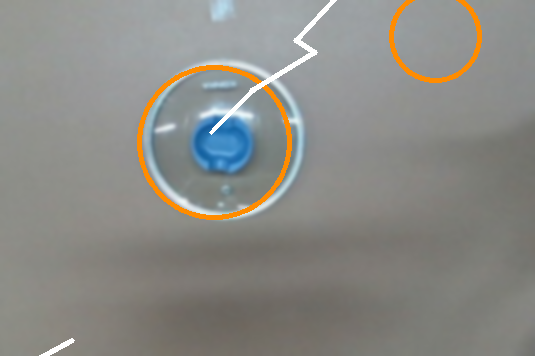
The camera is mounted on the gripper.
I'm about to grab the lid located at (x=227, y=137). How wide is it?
17.0 cm

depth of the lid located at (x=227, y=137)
52.9 cm

